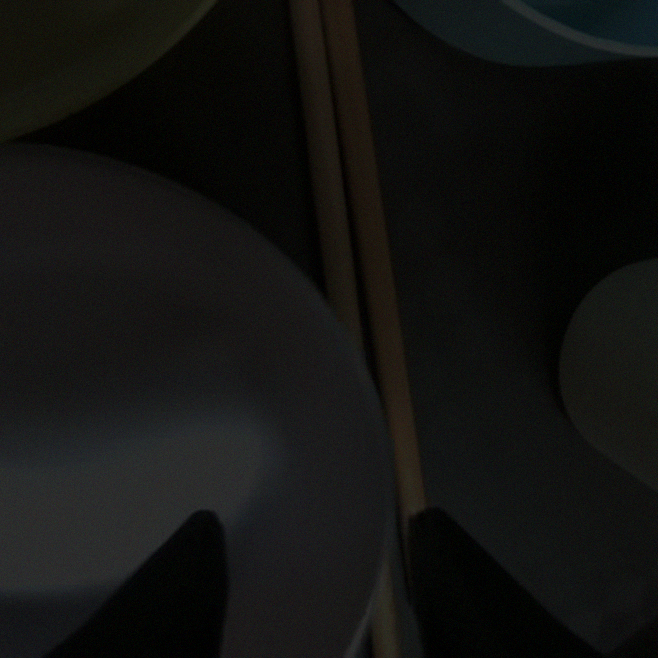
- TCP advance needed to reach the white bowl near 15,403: 3.1 cm
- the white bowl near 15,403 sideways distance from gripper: 5.9 cm to the left
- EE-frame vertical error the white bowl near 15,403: 0.6 cm up
